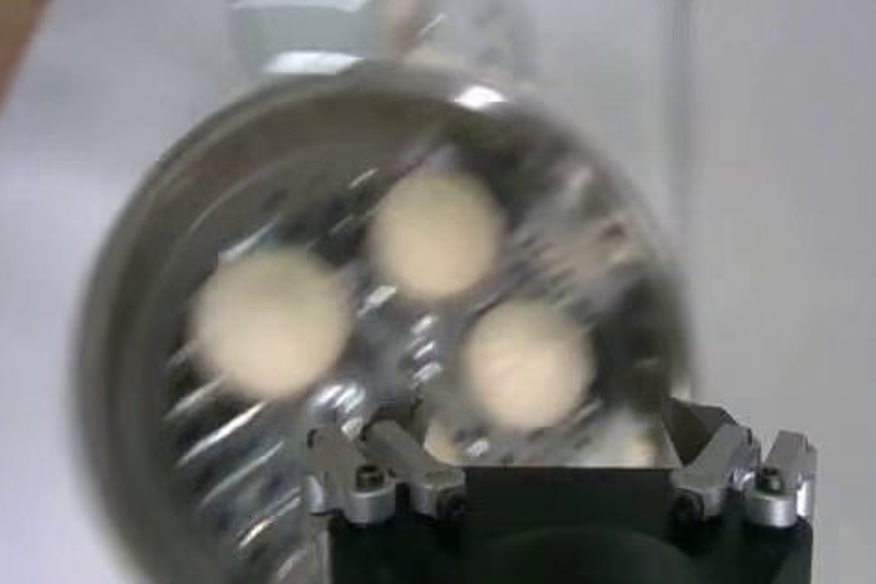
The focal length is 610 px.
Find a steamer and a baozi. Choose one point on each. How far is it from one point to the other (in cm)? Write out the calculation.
Steamer: pixel (145, 296), depth ≈ 29.9 cm
Baozi: pixel (437, 231), depth ≈ 35.9 cm
Offset in the image plane ≈ 14.0 cm
Depth offset = 35.9 - 29.9 = 6.0 cm
Total distance = sqrt(offset in the image plane^2 + depth offset^2) = sqrt(14.0^2 + 6.0^2) = 15.2 cm
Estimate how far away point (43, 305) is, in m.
0.426
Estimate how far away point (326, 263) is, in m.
0.349
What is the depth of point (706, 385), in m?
0.583
